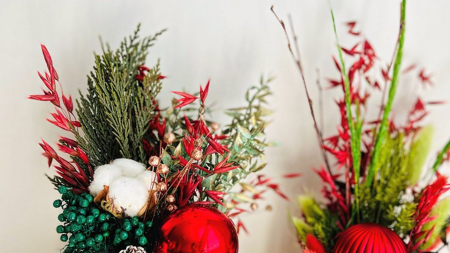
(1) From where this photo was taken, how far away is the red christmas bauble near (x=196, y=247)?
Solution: around 550 millimetres
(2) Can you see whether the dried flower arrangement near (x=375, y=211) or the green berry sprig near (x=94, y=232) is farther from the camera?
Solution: the dried flower arrangement
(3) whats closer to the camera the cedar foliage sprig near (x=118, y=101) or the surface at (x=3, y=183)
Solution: the cedar foliage sprig near (x=118, y=101)
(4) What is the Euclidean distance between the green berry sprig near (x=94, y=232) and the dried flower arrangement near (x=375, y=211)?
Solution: around 217 millimetres
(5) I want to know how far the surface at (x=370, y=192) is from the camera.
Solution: around 645 millimetres
